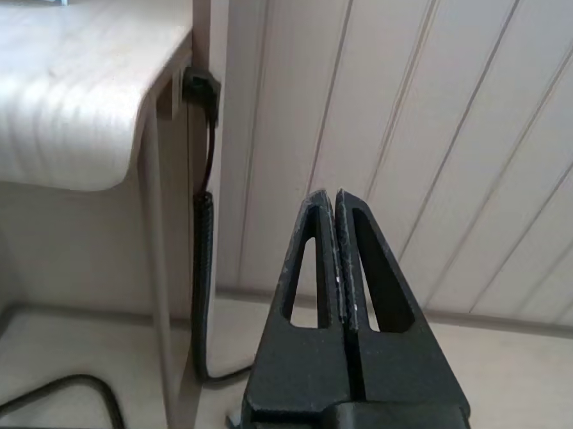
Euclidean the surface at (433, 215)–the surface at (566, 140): 0.238 meters
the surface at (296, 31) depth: 0.540 meters
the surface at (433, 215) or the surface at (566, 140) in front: The surface at (566, 140)
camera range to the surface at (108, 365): 0.870 meters
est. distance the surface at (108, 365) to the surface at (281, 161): 0.578 meters
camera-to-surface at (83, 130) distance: 0.255 meters
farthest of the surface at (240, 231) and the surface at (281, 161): The surface at (240, 231)
